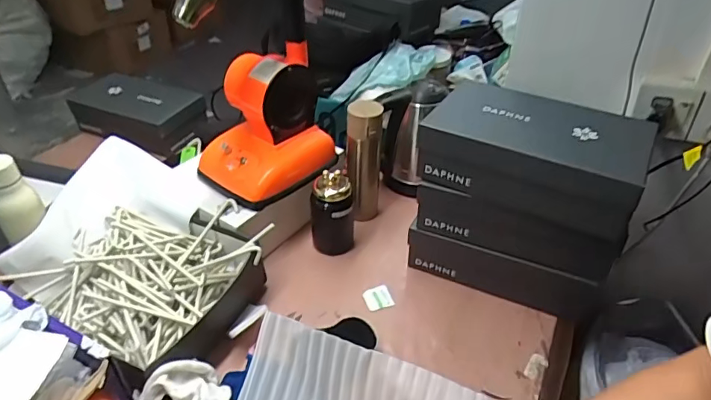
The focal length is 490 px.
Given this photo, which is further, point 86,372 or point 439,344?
point 439,344

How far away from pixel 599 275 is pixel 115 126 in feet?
3.429

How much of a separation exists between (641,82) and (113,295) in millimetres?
870

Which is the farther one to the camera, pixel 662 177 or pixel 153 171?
pixel 153 171

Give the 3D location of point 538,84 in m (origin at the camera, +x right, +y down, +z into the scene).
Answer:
(0.380, -0.240, 1.023)

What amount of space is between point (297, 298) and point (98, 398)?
32.0 cm

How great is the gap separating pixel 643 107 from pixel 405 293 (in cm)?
48.8

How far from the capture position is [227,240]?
82.3 cm

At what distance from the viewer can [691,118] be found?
29.84 inches

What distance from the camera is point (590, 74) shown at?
40.59 inches

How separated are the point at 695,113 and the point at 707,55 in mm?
90

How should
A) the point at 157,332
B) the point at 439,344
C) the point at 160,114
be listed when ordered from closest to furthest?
1. the point at 157,332
2. the point at 439,344
3. the point at 160,114

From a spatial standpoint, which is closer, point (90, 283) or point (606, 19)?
point (90, 283)

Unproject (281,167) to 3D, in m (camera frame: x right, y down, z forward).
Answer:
(-0.132, -0.058, 0.873)

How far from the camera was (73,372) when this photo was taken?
23.07 inches

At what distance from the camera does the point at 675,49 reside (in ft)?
2.473

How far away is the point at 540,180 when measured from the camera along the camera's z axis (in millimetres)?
662

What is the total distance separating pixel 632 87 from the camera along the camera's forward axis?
77.2cm

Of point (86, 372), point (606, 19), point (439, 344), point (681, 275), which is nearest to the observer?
point (86, 372)

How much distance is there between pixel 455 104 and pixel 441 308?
0.333 metres

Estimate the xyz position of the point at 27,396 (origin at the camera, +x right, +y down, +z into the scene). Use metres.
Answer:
(-0.341, 0.204, 0.510)

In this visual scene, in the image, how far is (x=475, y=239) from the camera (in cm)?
77.7

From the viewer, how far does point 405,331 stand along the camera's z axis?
30.41 inches
